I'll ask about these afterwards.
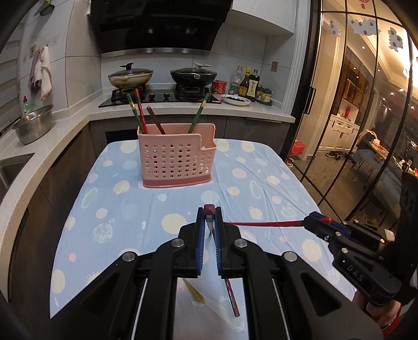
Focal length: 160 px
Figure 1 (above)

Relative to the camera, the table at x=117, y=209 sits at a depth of 31.5 centimetres.
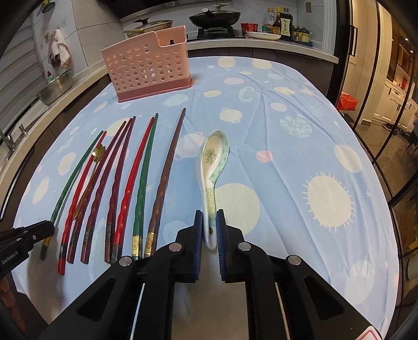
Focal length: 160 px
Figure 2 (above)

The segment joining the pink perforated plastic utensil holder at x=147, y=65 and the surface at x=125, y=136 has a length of 16.8 centimetres.
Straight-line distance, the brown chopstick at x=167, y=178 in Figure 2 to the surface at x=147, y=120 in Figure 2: 13.3 centimetres.
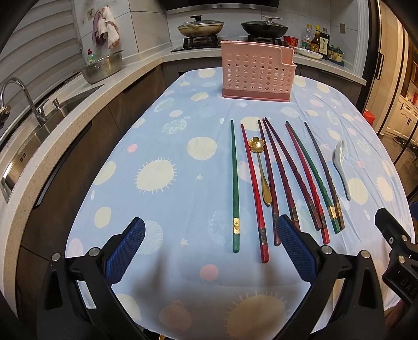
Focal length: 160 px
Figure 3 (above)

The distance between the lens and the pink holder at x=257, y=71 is 31.4 centimetres.
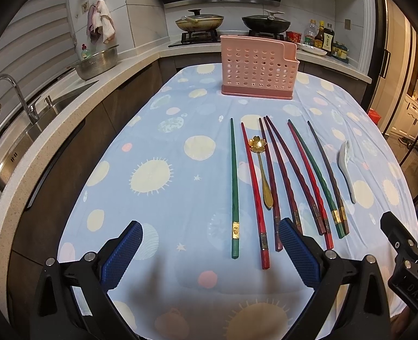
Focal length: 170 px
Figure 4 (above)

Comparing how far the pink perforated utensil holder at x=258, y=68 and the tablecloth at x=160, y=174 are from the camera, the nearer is the tablecloth.
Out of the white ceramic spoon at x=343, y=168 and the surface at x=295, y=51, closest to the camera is the white ceramic spoon at x=343, y=168.
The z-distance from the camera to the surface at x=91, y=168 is 42.5 centimetres.
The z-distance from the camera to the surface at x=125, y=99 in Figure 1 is 84.6 centimetres.
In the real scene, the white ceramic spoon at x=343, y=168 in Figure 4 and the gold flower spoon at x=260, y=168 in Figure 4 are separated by 15.3 centimetres, point to point.
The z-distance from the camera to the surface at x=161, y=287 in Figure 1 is 4.4 centimetres.
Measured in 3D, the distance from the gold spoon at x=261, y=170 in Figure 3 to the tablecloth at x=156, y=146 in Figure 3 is 18.2 centimetres.
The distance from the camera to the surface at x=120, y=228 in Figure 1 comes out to 28.0 centimetres.
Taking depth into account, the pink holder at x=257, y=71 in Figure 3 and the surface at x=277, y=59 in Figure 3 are 6.0 centimetres apart.
